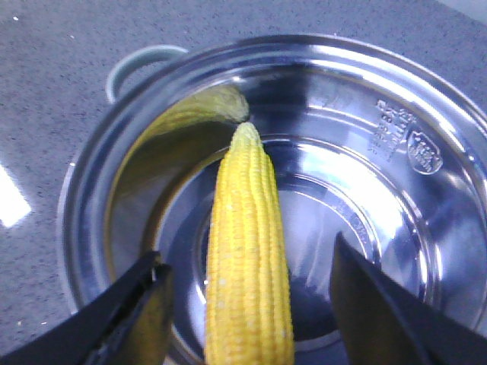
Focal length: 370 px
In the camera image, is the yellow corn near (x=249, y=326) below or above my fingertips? below
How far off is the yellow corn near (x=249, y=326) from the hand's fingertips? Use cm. 8.8 cm
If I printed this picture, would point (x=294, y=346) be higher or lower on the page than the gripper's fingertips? lower
